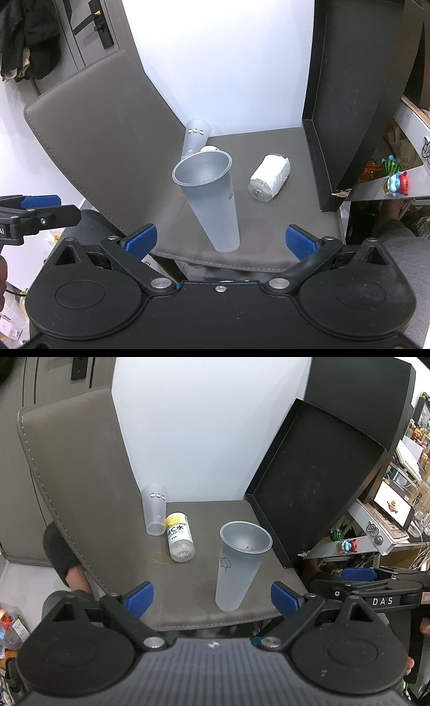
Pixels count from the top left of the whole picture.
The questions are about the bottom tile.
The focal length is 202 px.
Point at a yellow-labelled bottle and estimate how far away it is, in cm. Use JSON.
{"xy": [179, 537], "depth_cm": 48.0}
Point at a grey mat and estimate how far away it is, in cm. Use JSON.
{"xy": [210, 607], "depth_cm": 42.2}
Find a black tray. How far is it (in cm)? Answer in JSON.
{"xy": [317, 478], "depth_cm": 47.6}
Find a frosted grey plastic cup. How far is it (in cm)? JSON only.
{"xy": [236, 563], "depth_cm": 31.4}
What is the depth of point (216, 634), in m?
0.397
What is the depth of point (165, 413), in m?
0.473
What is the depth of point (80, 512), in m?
0.218
